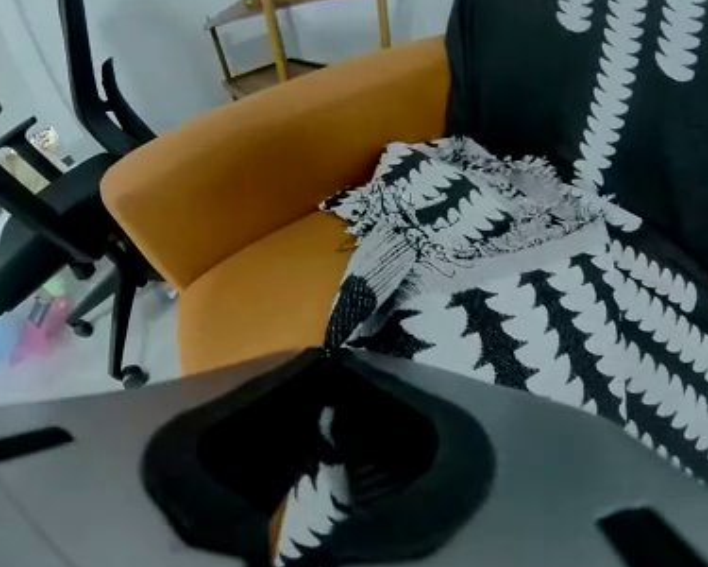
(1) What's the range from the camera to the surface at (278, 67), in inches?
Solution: 15in
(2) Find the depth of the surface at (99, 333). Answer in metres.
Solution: 0.79m
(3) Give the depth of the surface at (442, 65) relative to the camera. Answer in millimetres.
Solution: 351mm
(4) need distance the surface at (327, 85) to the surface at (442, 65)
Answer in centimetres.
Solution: 19cm
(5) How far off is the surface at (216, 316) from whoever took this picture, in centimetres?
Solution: 33cm
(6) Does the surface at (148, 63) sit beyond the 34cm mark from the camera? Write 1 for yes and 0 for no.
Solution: 1
